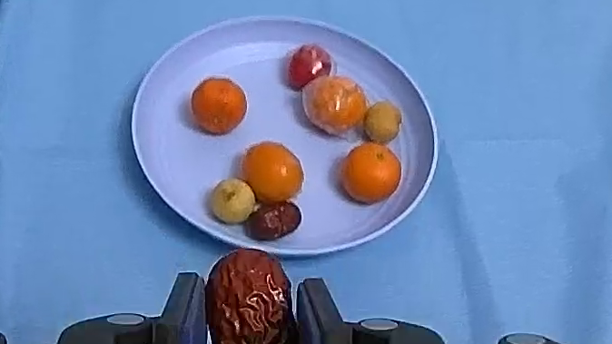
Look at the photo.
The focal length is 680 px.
the orange near <372, 171>, width
(A) 2.3 in
(B) 1.5 in
(C) 3.5 in
(D) 5.5 in
=> B
Can you tell how far the orange near <372, 171> is from the camera?
(A) 16.1 in
(B) 45.0 in
(C) 75.3 in
(D) 26.9 in
=> A
Looking at this photo, what's the depth of the round pale-lavender plastic plate?
(A) 87.4 in
(B) 50.6 in
(C) 17.0 in
(D) 29.3 in
=> C
